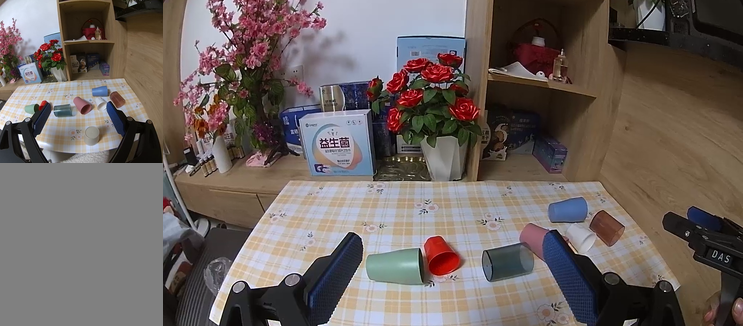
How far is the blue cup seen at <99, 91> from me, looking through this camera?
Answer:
50.4 cm
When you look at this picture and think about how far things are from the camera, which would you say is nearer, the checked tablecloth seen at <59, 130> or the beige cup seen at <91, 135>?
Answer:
the beige cup
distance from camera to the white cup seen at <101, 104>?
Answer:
43.7 cm
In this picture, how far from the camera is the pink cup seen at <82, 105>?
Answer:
39.3 cm
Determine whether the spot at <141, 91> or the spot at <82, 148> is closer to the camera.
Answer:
the spot at <82, 148>
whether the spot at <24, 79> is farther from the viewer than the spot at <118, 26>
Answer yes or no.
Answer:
yes
